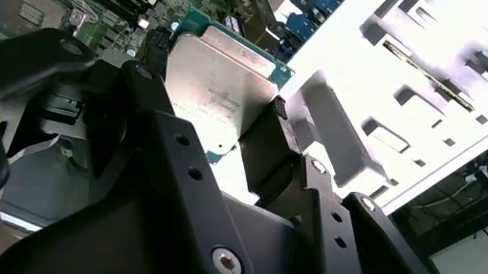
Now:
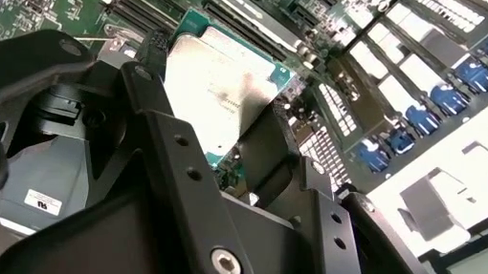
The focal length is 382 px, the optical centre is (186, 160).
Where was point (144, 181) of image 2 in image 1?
on the gripper
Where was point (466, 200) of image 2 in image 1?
[413, 161]
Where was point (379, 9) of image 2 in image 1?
out of view
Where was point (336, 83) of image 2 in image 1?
[235, 9]
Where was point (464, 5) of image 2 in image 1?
out of view
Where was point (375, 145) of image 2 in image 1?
hidden
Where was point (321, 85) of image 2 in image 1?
[227, 17]
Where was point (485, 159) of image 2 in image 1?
[425, 111]
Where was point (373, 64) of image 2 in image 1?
out of view
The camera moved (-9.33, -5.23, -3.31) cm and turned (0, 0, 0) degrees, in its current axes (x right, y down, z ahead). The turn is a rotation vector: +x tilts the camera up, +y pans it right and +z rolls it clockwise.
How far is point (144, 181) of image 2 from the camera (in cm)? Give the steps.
Same point in image 1: it moves with the camera, so can't triangulate
Depth by eye ≈ 8.8 cm
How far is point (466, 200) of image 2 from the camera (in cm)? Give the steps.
Same point in image 1: (413, 161)
Lens distortion: too large to triangulate
Depth by eye ≈ 50.8 cm
